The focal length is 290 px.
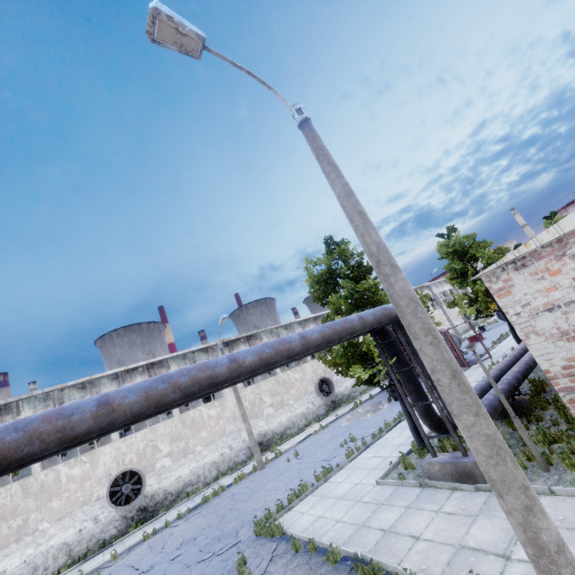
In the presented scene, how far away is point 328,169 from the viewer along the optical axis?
503cm

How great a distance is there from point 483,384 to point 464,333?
4218 centimetres

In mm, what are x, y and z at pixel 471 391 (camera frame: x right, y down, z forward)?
(2443, 1380, 3822)

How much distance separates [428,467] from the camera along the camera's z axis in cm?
879

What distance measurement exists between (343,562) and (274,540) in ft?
11.6

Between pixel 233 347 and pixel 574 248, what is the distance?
78.6 ft

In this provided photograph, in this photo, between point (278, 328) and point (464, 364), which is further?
point (278, 328)

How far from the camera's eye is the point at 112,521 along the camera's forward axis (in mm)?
17609

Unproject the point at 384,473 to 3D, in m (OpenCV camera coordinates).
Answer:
(3.54, 6.77, 10.45)

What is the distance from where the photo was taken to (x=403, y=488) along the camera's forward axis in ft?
30.1

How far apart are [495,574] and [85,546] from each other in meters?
21.6

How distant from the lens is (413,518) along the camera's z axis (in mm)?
7504

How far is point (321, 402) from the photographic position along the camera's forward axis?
1134 inches

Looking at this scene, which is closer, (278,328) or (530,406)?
(530,406)

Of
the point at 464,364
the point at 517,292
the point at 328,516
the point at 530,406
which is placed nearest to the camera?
the point at 517,292

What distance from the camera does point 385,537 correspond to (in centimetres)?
725

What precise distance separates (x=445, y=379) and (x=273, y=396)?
80.7 ft

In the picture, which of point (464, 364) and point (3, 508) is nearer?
point (3, 508)

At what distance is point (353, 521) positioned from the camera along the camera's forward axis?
28.1ft

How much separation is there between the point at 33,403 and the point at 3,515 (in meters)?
5.69

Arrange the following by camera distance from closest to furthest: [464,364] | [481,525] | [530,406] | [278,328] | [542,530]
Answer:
[542,530]
[481,525]
[530,406]
[464,364]
[278,328]

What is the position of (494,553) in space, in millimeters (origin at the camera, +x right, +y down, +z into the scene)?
(3939, 5067, 5469)

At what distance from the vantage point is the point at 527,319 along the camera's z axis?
8.57 meters
